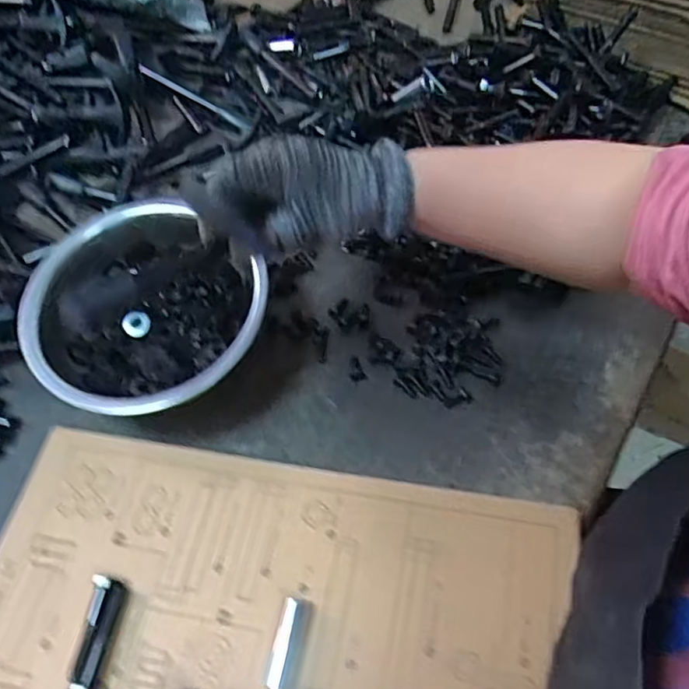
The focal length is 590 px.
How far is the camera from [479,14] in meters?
0.71

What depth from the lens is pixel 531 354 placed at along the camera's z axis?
0.46 m

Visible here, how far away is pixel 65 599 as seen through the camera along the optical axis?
38.2 centimetres

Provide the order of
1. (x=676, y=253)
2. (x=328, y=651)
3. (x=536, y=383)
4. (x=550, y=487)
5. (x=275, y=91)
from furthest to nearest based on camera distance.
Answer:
(x=275, y=91) > (x=536, y=383) > (x=550, y=487) > (x=328, y=651) > (x=676, y=253)

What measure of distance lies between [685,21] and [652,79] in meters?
0.05

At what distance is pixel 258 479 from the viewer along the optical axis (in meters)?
0.41

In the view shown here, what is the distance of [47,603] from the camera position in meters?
0.38

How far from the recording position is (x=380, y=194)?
0.35 metres

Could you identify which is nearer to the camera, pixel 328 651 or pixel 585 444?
pixel 328 651

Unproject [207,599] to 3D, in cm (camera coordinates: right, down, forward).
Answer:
(-8.6, 16.3, 37.5)

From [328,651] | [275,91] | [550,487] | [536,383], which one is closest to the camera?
[328,651]

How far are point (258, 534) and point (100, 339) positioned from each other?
0.21 meters

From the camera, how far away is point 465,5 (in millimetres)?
732

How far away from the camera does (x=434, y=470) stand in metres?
0.42

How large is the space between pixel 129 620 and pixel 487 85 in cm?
53.5

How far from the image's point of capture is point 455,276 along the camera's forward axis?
491 mm

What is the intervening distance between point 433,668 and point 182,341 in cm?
29.4

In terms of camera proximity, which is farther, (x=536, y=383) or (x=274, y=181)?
(x=536, y=383)

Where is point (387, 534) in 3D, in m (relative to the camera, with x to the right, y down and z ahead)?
(0.029, 0.126, 0.382)

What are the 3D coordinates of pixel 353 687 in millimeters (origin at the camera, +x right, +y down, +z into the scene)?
(6, 202, 338)

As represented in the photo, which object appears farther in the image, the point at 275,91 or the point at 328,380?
the point at 275,91

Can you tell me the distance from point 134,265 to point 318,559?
28.6 centimetres

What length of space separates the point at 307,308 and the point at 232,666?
0.885 ft
